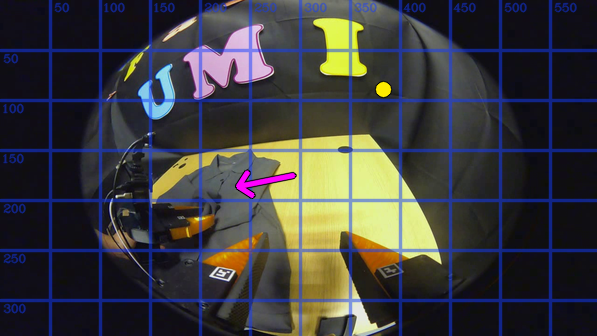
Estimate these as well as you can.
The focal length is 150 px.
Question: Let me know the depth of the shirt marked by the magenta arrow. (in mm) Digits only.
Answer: 427

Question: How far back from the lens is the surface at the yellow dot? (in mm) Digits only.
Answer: 434

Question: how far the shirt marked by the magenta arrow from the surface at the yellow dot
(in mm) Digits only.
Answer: 664

